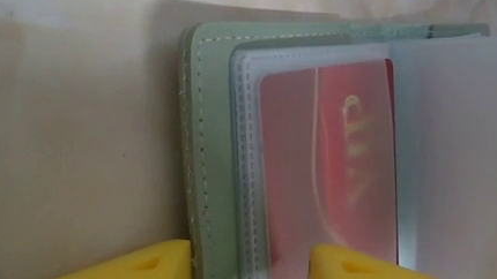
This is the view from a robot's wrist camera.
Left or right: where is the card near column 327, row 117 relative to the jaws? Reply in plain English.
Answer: From the hand's current position, the card near column 327, row 117 is to the right.
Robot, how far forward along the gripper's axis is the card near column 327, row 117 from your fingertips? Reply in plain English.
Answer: The gripper's remaining advance to be level with the card near column 327, row 117 is 1.2 in.
